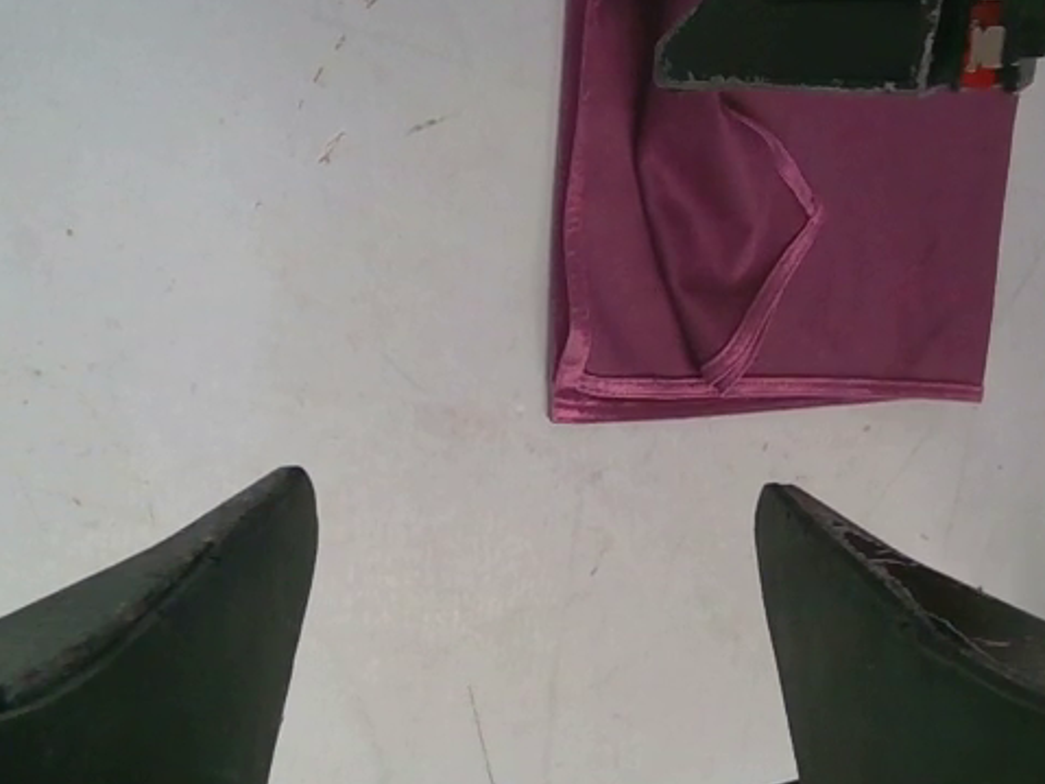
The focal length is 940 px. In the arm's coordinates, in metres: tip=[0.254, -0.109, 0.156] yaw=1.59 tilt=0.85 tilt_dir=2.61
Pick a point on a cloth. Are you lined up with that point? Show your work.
Cloth: pixel (777, 215)
Where the gripper would land if lowered vertically: (276, 376)
Error right in the picture ≈ 0.195 m
Error up in the picture ≈ 0.046 m
Picture right, in the arm's axes = (cos(yaw), sin(yaw)) = (cos(1.59), sin(1.59)) = (-0.019, 1.000)
Picture up, in the arm's axes = (-sin(yaw), cos(yaw)) = (-1.000, -0.019)
Move = error right * picture right + error up * picture up = 0.195 * (-0.019, 1.000) + 0.046 * (-1.000, -0.019) = (-0.050, 0.194) m
New position = tip + move = (0.254, -0.109) + (-0.050, 0.194) = (0.204, 0.085) m
Distance to move = sqrt((-0.050)^2 + 0.194^2) = 0.200 m
Lined up (within 0.02 m)? 0.200 >= 0.02, so no
